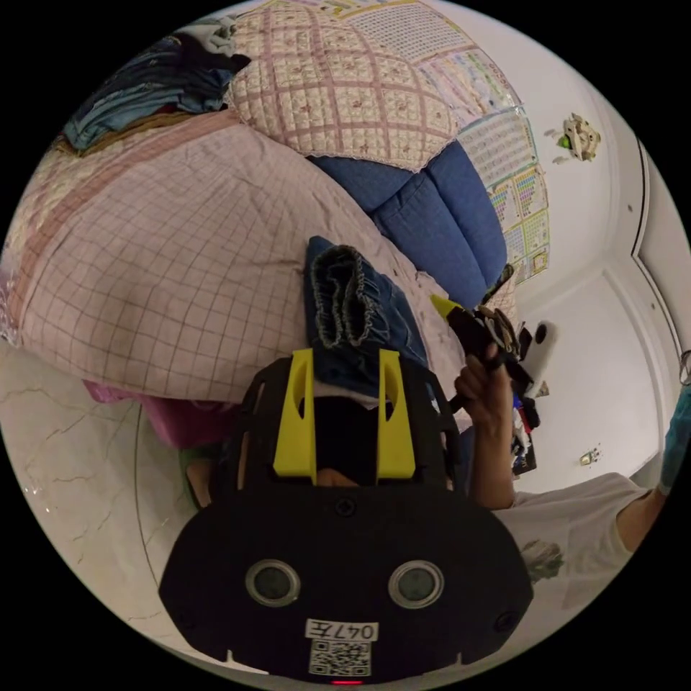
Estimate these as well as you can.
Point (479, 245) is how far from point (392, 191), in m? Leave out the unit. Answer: 1.32
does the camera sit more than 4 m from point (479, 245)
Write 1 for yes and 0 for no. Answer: 0
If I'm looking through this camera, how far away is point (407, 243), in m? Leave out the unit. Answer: 1.63
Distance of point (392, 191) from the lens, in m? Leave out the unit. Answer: 1.29
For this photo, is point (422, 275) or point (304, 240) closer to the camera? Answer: point (304, 240)
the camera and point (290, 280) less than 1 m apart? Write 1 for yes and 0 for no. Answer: 1
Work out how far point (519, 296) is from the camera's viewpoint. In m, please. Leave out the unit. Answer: 3.67
